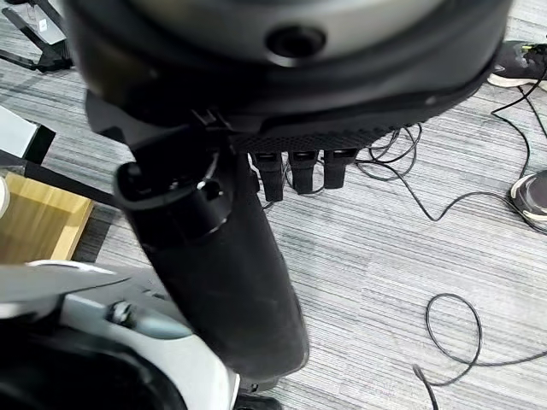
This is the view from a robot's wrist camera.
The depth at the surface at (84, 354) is 3.3 inches.
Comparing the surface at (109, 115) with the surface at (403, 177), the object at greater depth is the surface at (403, 177).
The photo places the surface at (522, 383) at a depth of 18.7 inches.
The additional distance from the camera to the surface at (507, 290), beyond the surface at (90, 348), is 16.7 inches.
